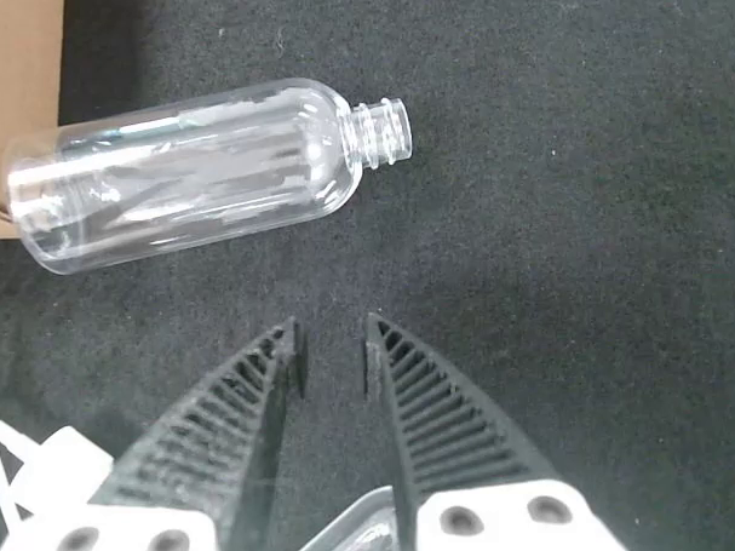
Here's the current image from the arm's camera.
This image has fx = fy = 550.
Would the spot at (677, 56) be more than 10 in from the camera in this shot? (Y/N)
N
The spot at (293, 299) — depth?
Its depth is about 7.1 in.
camera to the spot at (431, 246) distance pls
The camera is 7.3 in from the spot at (431, 246).
How far is the spot at (677, 56) located from the spot at (293, 299)?
Roughly 6.5 in in a straight line.
What is the depth value of the spot at (568, 142)?
7.6 in or so.
What distance is the spot at (145, 351) from the camera at?
Maybe 7.0 in.
